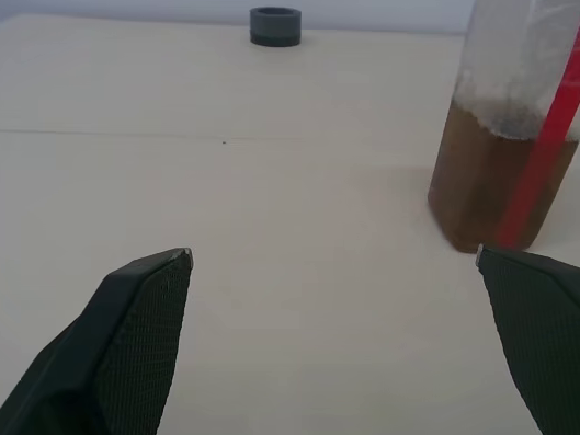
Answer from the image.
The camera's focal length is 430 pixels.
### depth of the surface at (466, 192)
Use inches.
8.1 inches

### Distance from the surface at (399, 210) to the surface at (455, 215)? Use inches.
1.3 inches

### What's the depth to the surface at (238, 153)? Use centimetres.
28.3 centimetres

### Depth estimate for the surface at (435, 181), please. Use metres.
0.235 metres

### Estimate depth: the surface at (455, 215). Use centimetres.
21.4 centimetres

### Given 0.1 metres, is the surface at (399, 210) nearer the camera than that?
no

